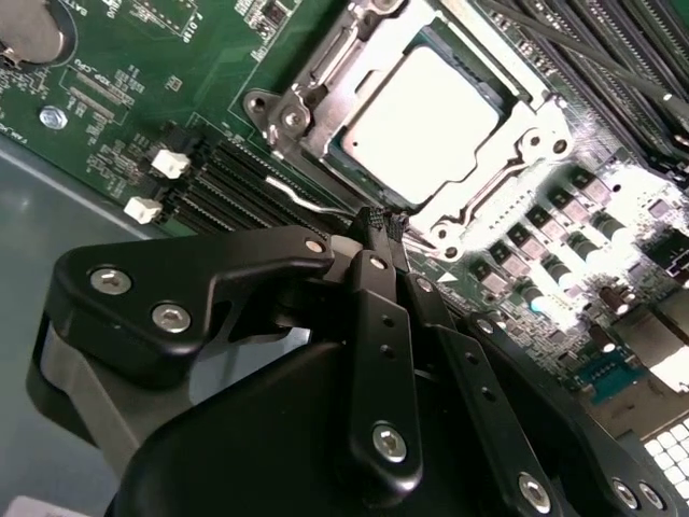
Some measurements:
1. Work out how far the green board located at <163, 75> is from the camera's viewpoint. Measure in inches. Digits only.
5.5
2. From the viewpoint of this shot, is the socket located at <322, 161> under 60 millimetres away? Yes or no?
No.
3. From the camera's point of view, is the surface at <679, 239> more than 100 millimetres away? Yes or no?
Yes.
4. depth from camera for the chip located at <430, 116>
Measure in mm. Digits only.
141
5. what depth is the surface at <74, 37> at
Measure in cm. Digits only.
13.2
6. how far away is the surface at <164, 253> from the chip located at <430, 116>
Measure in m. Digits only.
0.097
